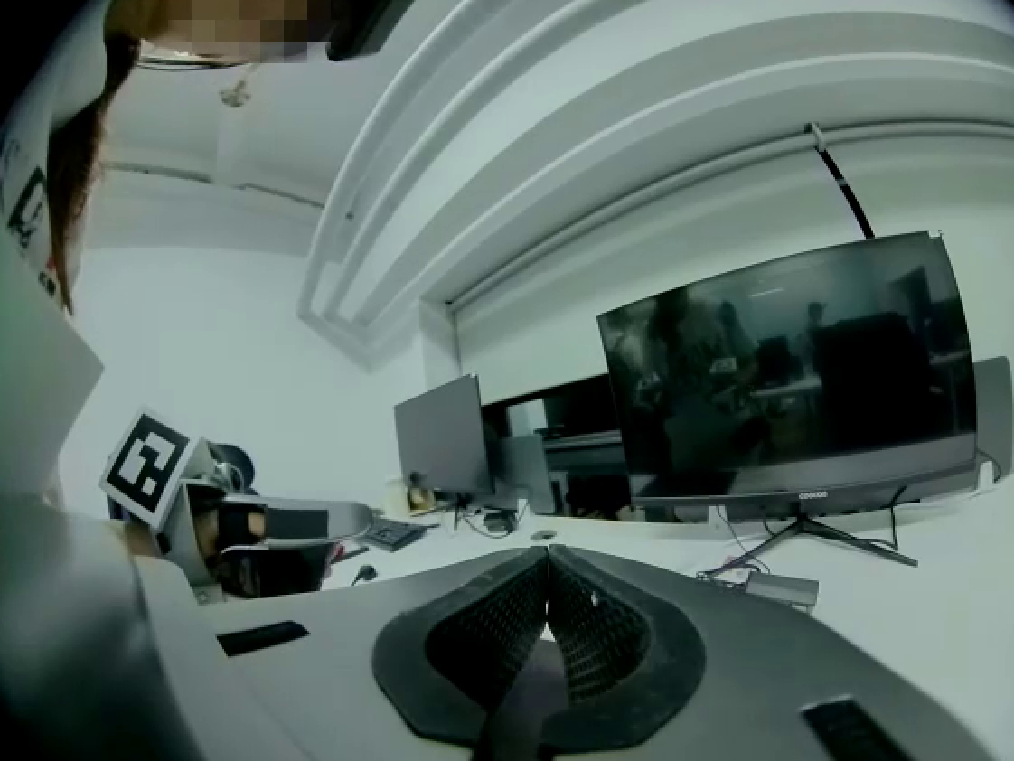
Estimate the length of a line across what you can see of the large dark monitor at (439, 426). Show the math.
Physical span ≈ 35.4 cm
Opposite edges: (434, 389), (449, 491)
Span in the image = √((449 - 434)² + (491 - 389)²) = 103 px
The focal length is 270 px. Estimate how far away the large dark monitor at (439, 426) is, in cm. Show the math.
Depth = focal length · physical span / span in the image = 270 · 35.4 / 103 = 92.8 cm
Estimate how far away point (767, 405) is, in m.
0.330
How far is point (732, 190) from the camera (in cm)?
58.4
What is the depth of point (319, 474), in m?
1.404
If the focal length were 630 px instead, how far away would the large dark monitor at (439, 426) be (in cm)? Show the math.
Depth = focal length · physical span / span in the image = 630 · 35.4 / 103 = 216.5 cm
